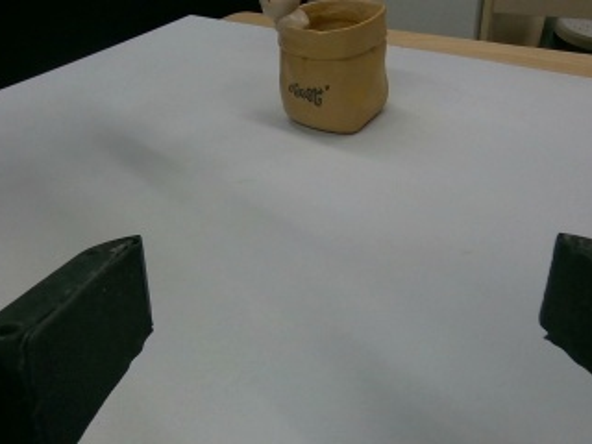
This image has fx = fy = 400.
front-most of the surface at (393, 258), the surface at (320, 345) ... the surface at (320, 345)
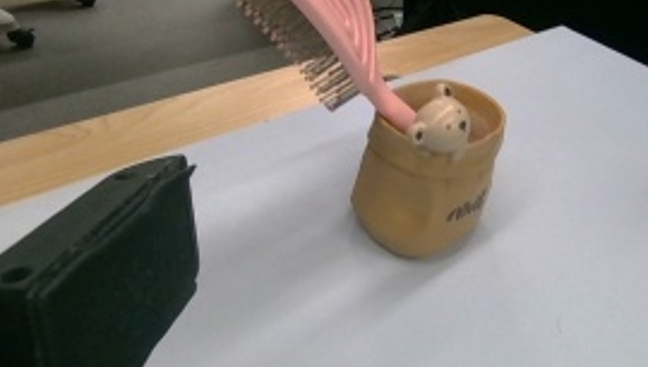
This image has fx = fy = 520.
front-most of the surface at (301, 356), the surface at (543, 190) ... the surface at (301, 356)
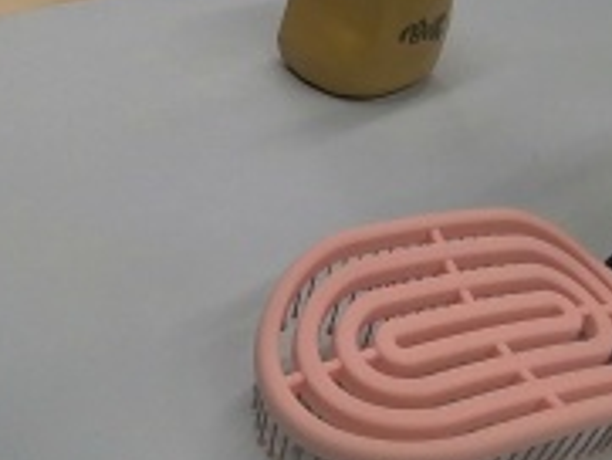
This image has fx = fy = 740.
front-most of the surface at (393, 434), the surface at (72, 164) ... the surface at (393, 434)
